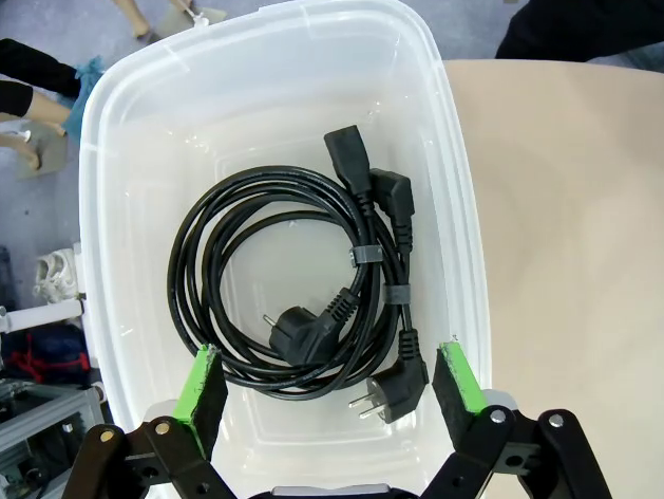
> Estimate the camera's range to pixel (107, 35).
1304 millimetres
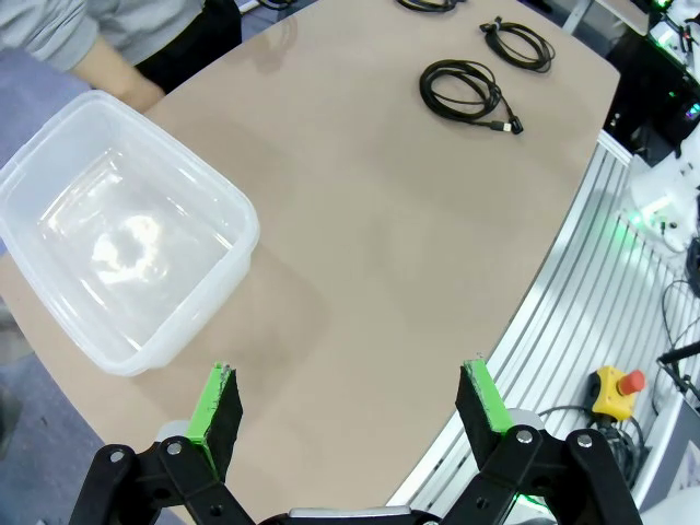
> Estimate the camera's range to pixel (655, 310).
669 millimetres
